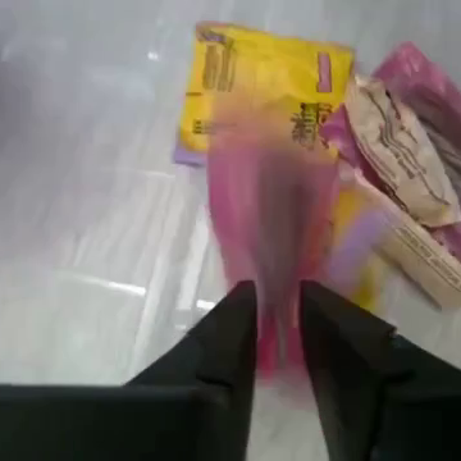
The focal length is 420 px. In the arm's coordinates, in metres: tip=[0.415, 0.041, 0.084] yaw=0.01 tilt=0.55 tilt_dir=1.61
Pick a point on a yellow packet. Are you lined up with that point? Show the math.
Yellow packet: pixel (250, 95)
Going straight down, the gripper lands at: (266, 313)
Error right in the picture ≈ -0.007 m
Error up in the picture ≈ 0.104 m
Picture right, in the arm's axes = (cos(yaw), sin(yaw)) = (cos(0.01), sin(0.01)) = (1.000, 0.010)
Picture up, in the arm's axes = (-sin(yaw), cos(yaw)) = (-0.010, 1.000)
Move = error right × picture right + error up × picture up = -0.007 × (1.000, 0.010) + 0.104 × (-0.010, 1.000) = (-0.008, 0.104) m
New position = tip + move = (0.415, 0.041) + (-0.008, 0.104) = (0.407, 0.145) m
Distance to move = √((-0.008)² + 0.104²) = 0.104 m
Lined up (within 0.02 m)? 0.104 ≥ 0.02, so no
